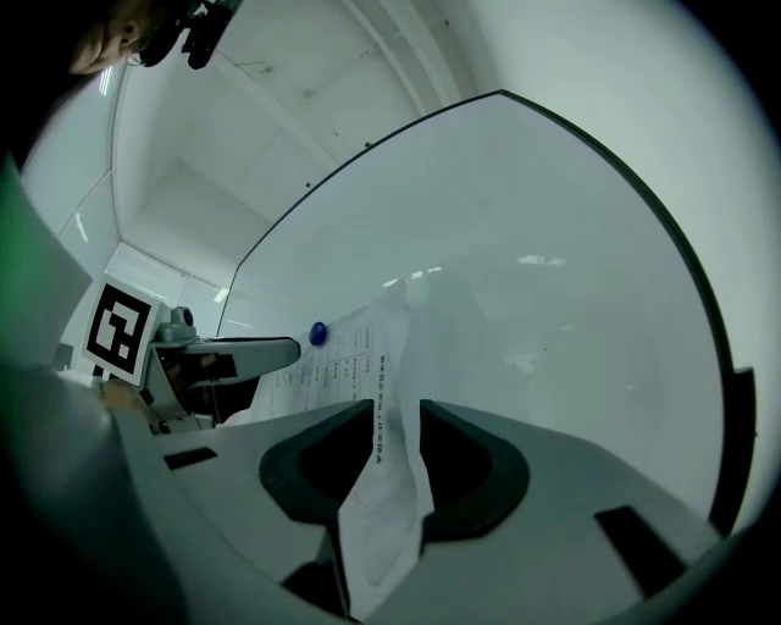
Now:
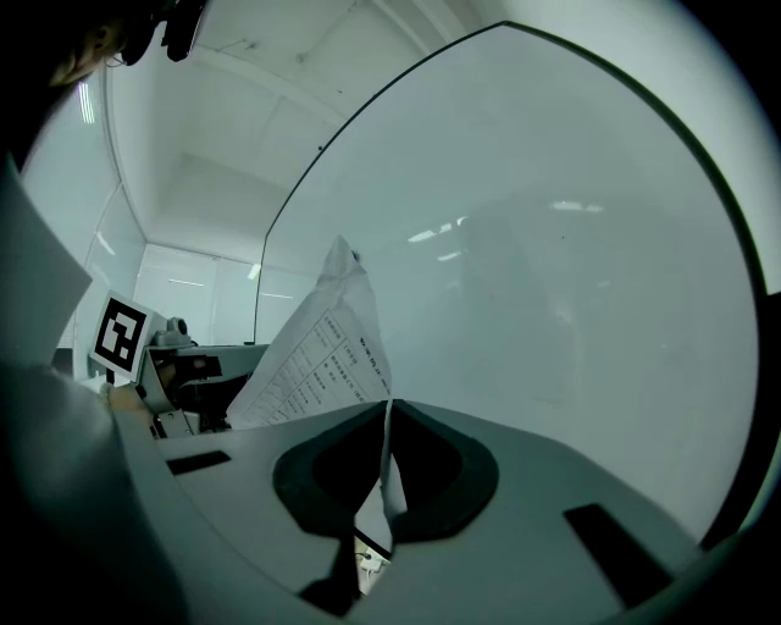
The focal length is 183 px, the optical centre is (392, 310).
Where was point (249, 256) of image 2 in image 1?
[219, 280]
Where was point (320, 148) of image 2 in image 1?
[309, 185]
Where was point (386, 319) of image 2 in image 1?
hidden
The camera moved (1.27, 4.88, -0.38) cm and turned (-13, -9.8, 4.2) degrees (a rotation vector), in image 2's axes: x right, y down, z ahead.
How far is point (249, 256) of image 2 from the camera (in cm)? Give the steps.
In image 1: (219, 280)
Lens distortion: too large to triangulate
Depth: about 246.3 cm
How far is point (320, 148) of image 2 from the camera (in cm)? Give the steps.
In image 1: (309, 185)
Lens distortion: too large to triangulate
Depth: about 203.1 cm
